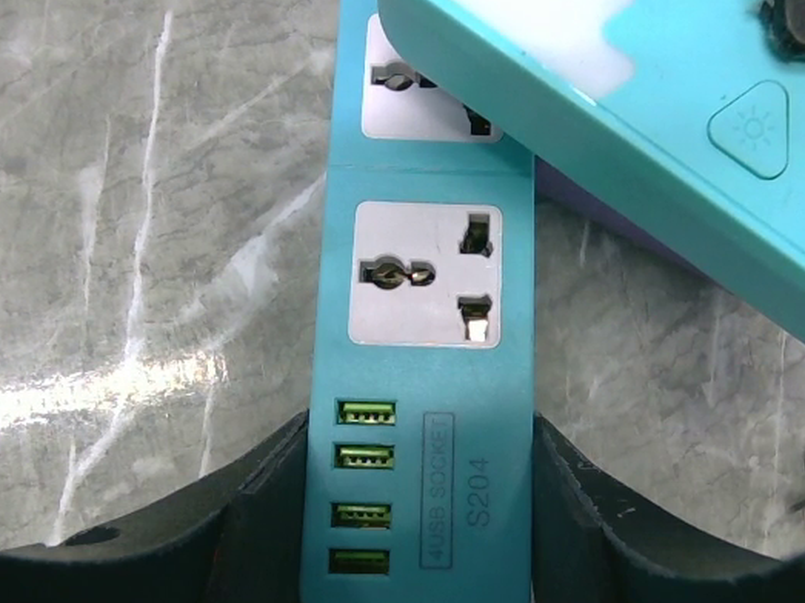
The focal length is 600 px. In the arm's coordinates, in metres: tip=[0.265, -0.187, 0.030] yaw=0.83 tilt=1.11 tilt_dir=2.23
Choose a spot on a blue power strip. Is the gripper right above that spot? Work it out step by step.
Blue power strip: at (430, 339)
Where the gripper would land: (424, 427)
Error right in the image ≈ -0.006 m
Error up in the image ≈ 0.017 m
Image right, in the arm's axes = (cos(yaw), sin(yaw)) = (cos(0.83), sin(0.83)) = (0.675, 0.738)
Image up, in the arm's axes = (-sin(yaw), cos(yaw)) = (-0.738, 0.675)
Move = error right × image right + error up × image up = -0.006 × (0.675, 0.738) + 0.017 × (-0.738, 0.675) = (-0.017, 0.007) m
Target = tip + move = (0.265, -0.187) + (-0.017, 0.007) = (0.248, -0.180) m
Distance to move = √((-0.017)² + 0.007²) = 0.018 m
Lined up (within 0.02 m)? 0.018 < 0.02, so yes
